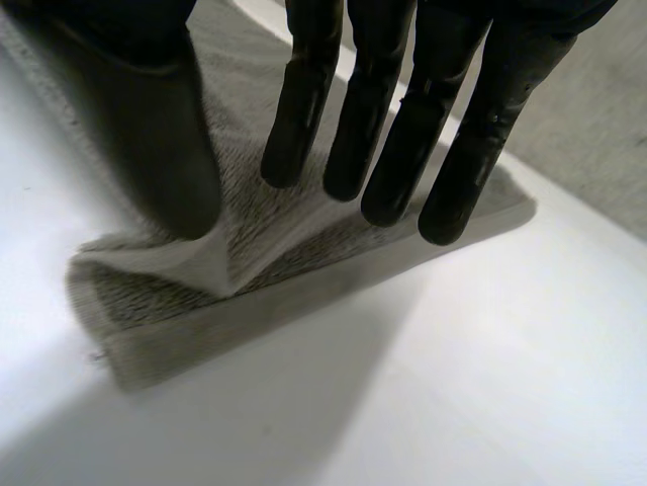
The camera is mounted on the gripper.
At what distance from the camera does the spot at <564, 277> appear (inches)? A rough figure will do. Maybe 13 in.
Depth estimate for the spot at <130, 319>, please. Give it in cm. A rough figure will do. Roughly 14 cm.
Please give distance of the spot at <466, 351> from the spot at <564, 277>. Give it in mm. I'd say 177 mm.
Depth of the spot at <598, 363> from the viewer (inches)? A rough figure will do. 10 in from the camera.
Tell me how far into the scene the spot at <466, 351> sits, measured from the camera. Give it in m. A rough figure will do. 0.20 m from the camera.
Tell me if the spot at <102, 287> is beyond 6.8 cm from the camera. yep
